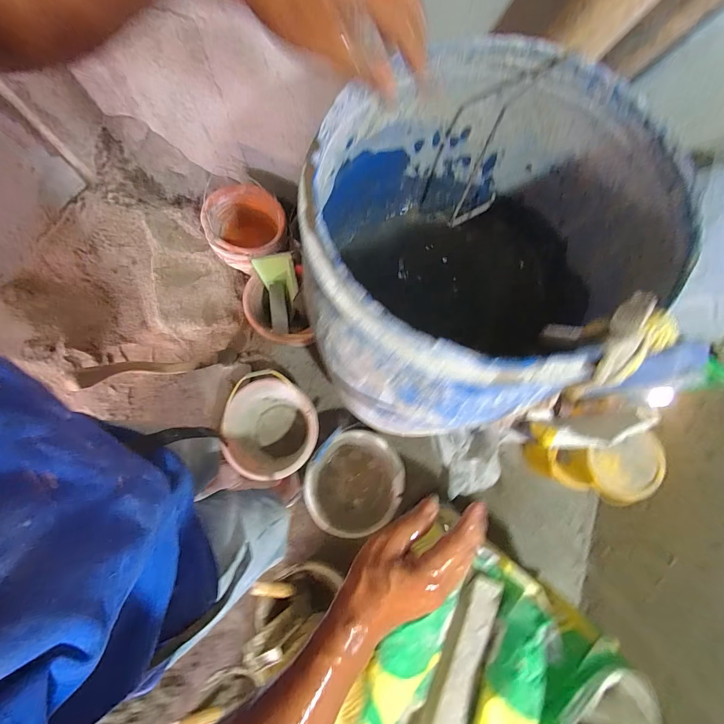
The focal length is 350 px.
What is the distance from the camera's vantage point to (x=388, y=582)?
291mm

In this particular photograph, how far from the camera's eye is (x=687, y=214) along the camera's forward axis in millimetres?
371

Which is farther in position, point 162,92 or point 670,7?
point 162,92

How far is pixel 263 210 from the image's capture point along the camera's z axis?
1195mm

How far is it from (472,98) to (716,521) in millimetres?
1093

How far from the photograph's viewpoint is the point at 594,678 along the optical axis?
0.558 metres

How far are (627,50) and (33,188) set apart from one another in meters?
1.596

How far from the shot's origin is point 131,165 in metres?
1.276

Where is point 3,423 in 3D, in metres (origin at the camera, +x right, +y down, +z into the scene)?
(-0.223, 0.038, 0.215)

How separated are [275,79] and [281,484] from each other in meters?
1.103

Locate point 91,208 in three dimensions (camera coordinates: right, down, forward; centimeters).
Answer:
(-97.1, -55.0, 123.9)

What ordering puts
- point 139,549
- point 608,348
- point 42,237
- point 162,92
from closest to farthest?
point 139,549 → point 608,348 → point 162,92 → point 42,237

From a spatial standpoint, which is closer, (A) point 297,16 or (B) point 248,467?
(A) point 297,16

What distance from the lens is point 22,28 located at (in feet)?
0.713

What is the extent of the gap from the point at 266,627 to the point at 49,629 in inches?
38.51

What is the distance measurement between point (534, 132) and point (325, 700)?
2.398 ft

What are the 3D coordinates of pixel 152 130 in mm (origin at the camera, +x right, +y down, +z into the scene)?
(-724, -798, 1194)

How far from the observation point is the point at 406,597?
28.7cm

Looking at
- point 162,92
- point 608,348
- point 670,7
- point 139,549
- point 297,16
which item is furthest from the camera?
point 162,92

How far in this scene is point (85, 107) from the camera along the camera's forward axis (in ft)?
3.687

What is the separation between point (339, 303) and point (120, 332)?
1188 millimetres

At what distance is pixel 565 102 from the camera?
1.500 ft
